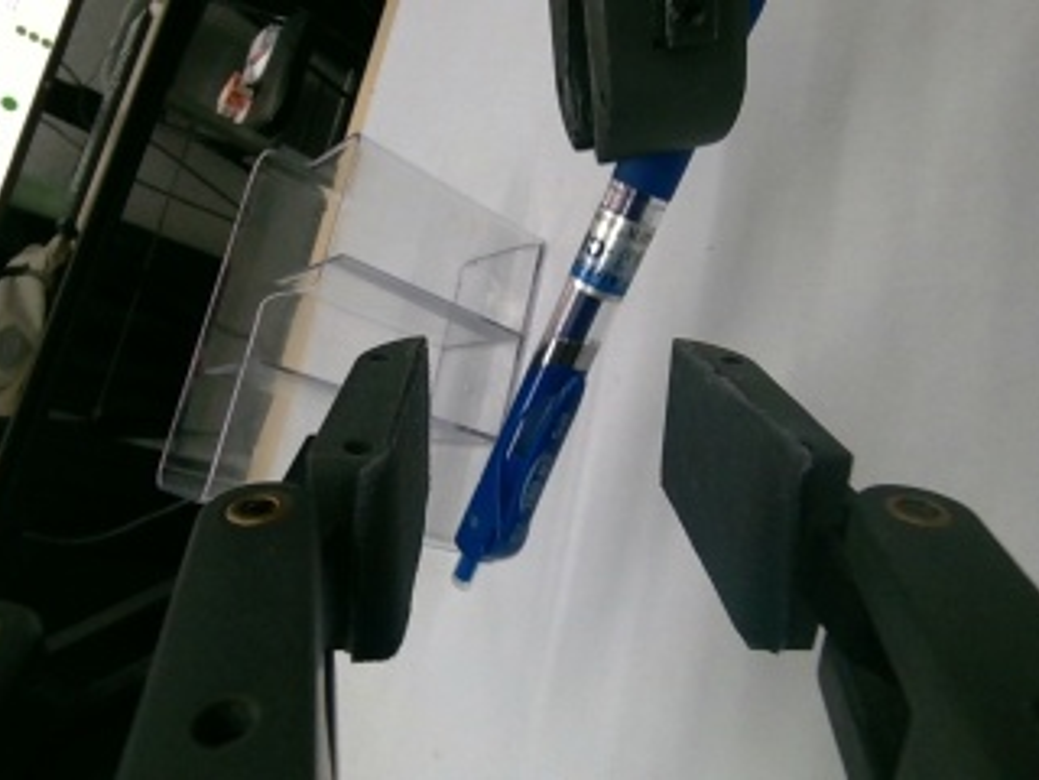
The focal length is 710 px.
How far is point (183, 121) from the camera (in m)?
1.781
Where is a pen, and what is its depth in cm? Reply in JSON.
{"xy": [644, 183], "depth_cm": 12.6}
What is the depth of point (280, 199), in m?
0.264
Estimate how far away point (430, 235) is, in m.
0.247
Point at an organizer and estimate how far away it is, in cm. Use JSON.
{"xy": [371, 258], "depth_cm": 23.1}
